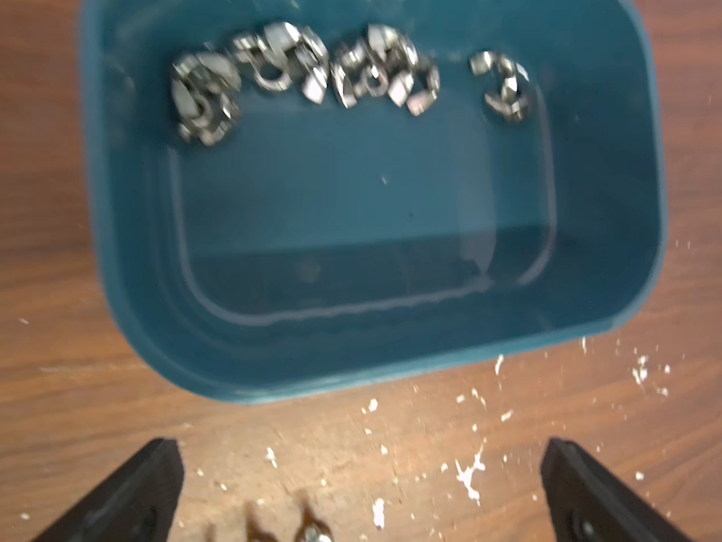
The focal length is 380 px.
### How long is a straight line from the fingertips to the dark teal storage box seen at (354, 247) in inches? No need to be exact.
approximately 5 in

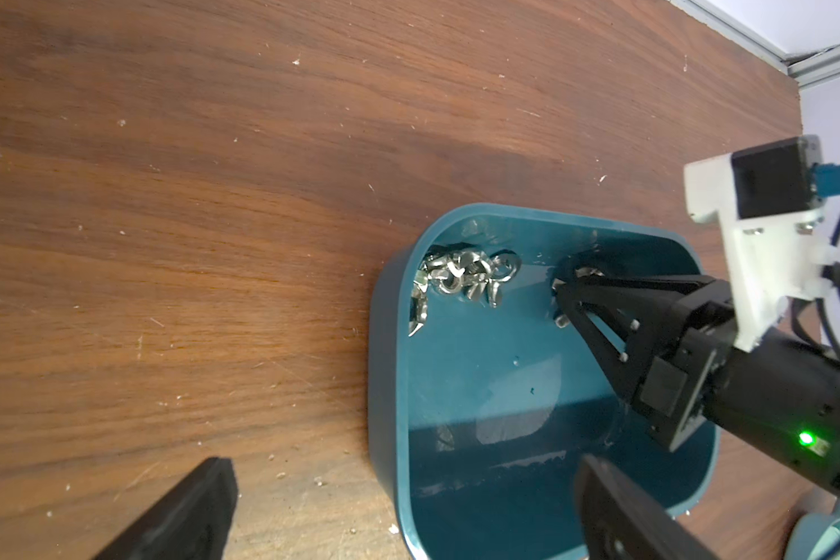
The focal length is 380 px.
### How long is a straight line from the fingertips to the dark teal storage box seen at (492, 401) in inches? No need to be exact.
approximately 7 in

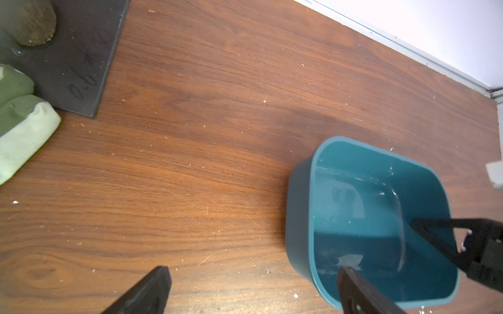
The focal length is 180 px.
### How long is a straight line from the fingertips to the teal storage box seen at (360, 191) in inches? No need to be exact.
approximately 10 in

